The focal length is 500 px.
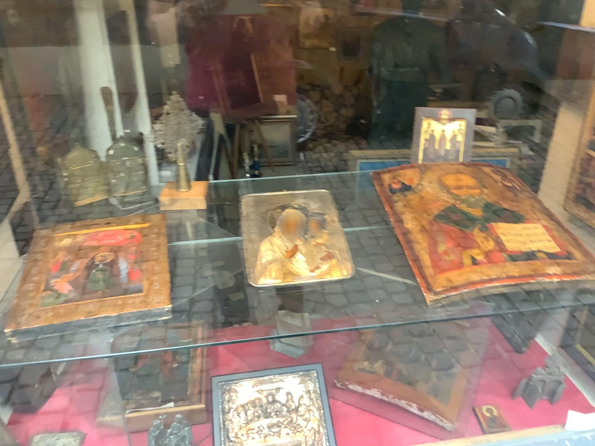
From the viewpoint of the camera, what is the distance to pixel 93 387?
1.29 meters

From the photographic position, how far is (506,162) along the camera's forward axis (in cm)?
83

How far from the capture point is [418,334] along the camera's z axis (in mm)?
936

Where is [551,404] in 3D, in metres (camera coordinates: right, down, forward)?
(0.64, 0.45, 1.23)

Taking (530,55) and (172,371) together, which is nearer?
(530,55)

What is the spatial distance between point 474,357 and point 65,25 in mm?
924

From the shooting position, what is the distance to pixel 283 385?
115 cm

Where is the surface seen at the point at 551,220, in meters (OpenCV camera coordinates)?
(0.45, 0.00, 0.86)

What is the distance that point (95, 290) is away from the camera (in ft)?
3.04

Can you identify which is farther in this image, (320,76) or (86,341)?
(86,341)

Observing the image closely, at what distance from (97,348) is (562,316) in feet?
3.77

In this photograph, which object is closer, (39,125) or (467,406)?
(39,125)

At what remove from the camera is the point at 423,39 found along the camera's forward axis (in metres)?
0.66

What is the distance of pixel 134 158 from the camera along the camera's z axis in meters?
0.68

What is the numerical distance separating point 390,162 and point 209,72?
1.02 feet

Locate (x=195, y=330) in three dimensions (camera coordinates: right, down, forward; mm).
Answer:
(-171, 188, 874)

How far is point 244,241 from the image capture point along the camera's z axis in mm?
782

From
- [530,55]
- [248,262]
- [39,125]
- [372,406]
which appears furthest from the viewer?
[372,406]

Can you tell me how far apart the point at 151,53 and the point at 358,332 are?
1.92ft

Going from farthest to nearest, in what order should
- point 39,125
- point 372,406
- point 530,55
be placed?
point 372,406 → point 530,55 → point 39,125

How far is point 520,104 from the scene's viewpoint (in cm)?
73

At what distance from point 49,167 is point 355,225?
0.45 m

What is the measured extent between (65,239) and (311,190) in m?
0.58
